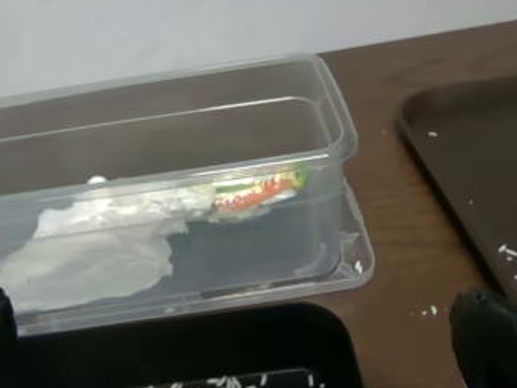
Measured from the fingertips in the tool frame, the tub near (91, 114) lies 4 inches to the left, 3 inches down and 11 inches forward.
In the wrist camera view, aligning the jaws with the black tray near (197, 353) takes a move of 1 inch to the left and 6 inches down.
